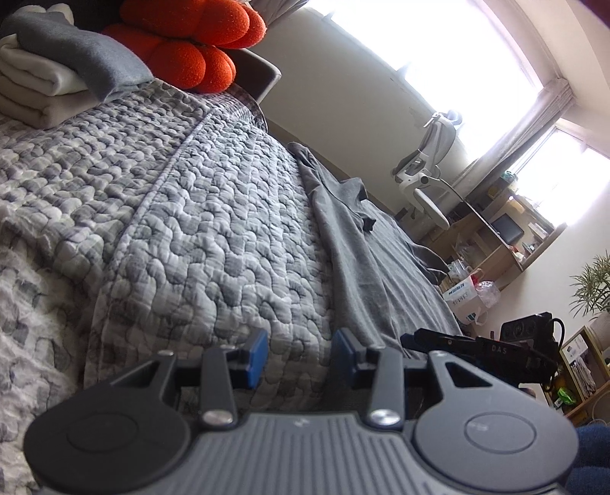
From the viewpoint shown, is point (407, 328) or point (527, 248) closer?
point (407, 328)

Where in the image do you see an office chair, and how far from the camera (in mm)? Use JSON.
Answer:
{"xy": [431, 168], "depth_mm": 1660}

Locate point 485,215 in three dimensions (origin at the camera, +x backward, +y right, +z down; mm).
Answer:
(-2349, 1826, -522)

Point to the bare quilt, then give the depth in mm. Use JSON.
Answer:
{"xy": [191, 236], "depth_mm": 214}

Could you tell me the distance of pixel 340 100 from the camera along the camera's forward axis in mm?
2023

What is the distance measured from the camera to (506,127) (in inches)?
75.95

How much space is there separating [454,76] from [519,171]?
1.200 metres

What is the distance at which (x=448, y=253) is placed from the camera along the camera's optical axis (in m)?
2.416

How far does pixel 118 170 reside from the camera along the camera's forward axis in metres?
0.227

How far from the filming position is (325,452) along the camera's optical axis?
5.0 cm

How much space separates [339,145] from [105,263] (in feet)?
7.858

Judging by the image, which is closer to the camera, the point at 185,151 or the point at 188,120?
the point at 185,151

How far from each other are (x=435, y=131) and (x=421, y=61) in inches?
33.02

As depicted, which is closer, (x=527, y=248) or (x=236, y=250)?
(x=236, y=250)

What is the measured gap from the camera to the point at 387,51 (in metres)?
1.756

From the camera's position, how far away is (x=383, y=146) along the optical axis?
2254 mm

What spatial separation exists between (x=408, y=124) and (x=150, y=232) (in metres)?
2.520

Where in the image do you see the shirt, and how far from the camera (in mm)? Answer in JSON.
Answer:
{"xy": [355, 244], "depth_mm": 394}

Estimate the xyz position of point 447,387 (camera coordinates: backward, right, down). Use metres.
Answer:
(-0.069, 0.042, 0.034)

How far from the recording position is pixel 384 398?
68mm
